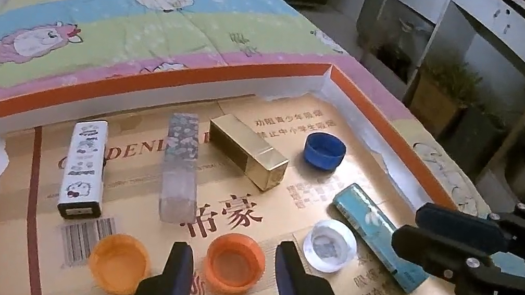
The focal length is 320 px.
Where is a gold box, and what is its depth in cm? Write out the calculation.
Location: (250, 152)
Opposite edges: (215, 118), (280, 181)
Apparent size = √((280 − 215)² + (181 − 118)²) = 91 px
Real size ≈ 6.2 cm
Distance = focal length × real size / apparent size = 320 × 6.2 / 91 = 21.8 cm
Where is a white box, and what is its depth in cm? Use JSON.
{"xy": [83, 169], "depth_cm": 17.6}
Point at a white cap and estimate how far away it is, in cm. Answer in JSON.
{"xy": [329, 246], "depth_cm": 17.6}
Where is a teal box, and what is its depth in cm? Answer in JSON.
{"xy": [377, 234], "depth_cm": 18.4}
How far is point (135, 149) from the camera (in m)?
0.21
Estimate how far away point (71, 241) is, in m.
0.16
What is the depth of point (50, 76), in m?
0.26
